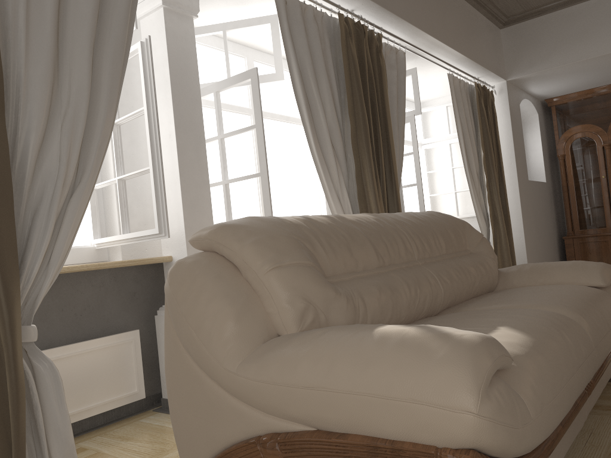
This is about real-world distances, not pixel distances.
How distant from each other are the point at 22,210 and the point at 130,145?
1.23m

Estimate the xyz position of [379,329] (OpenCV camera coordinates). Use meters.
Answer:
(0.18, 0.24, 1.27)

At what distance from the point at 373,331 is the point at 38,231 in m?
1.18

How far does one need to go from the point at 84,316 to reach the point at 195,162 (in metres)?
0.95

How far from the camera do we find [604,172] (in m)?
6.36

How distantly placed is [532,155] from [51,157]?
611cm

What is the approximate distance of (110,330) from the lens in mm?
2710

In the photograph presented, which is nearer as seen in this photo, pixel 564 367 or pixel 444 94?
pixel 564 367

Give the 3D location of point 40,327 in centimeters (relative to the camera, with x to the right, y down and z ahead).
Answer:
(-122, 45, 244)

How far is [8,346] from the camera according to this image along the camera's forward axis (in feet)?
5.16

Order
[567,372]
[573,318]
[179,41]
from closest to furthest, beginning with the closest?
[567,372]
[573,318]
[179,41]

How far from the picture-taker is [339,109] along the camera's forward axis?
3.28 m

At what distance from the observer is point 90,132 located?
1.98 m

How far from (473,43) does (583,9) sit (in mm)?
1260

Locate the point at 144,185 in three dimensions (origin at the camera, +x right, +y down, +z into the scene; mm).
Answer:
(-901, -246, 2963)

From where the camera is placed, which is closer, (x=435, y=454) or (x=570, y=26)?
(x=435, y=454)

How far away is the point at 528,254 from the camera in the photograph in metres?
5.64

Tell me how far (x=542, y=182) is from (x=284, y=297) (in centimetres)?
578

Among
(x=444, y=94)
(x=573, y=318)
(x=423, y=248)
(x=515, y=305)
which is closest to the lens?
(x=573, y=318)

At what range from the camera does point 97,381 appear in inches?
98.9

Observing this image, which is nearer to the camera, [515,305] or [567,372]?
[567,372]

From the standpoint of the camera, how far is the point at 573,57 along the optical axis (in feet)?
17.2

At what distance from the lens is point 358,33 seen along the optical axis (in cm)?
342
